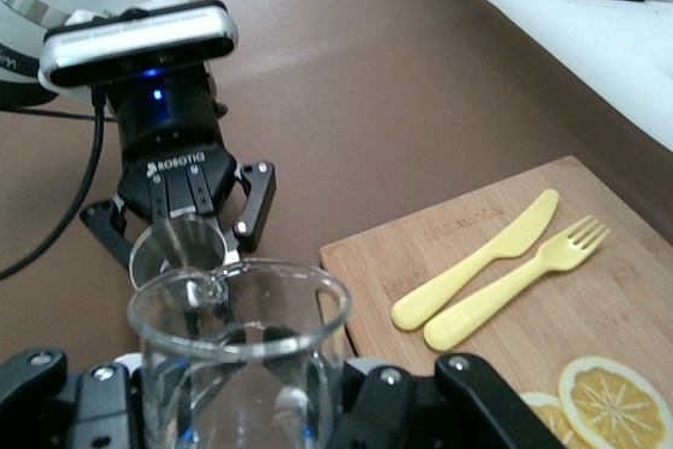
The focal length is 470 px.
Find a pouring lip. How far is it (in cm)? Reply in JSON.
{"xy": [176, 346], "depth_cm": 10.9}
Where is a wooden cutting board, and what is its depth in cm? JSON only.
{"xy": [607, 308], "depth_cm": 31.3}
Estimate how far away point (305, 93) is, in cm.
55.4
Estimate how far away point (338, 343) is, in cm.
11.9
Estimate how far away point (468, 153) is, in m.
0.447
